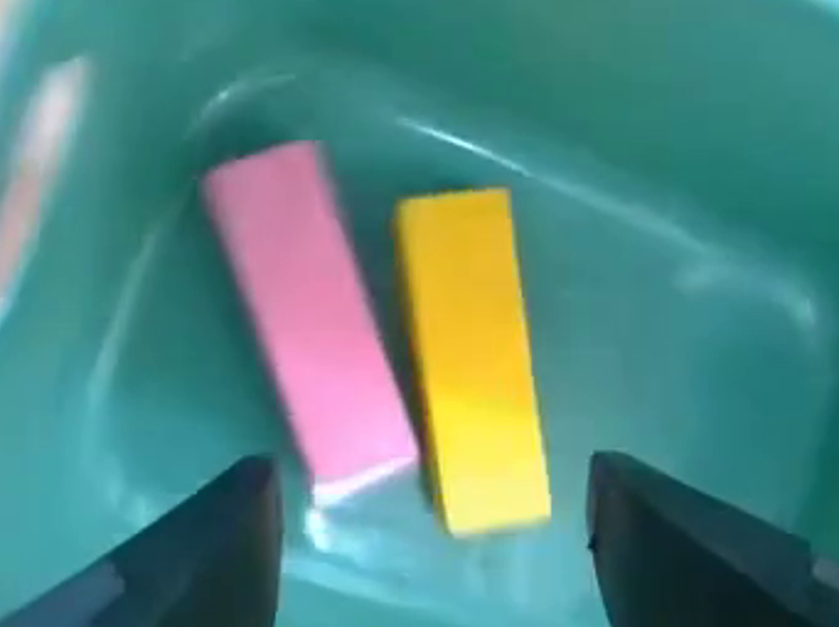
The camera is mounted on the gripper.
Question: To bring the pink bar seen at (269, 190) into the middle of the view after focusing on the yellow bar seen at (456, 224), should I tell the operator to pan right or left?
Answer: left

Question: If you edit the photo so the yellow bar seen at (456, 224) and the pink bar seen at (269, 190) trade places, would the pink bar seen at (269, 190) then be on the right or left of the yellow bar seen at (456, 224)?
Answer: right

